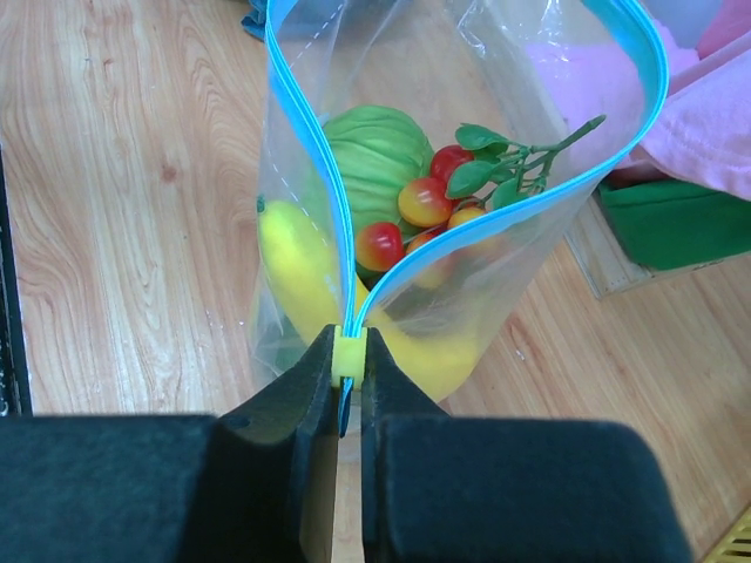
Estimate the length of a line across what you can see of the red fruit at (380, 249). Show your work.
Actual size: about 2.3 cm
Endpoints: (380, 222), (380, 271)
Size in the image = 271 - 222 = 49 px
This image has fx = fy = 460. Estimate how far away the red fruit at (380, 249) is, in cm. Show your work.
Depth = focal length * actual size / size in the image = 460 * 2.3 / 49 = 21.6 cm
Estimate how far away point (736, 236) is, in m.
0.300
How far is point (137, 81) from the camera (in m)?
0.406
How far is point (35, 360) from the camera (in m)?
0.301
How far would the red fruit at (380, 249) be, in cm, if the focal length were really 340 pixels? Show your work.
Depth = focal length * actual size / size in the image = 340 * 2.3 / 49 = 16.0 cm
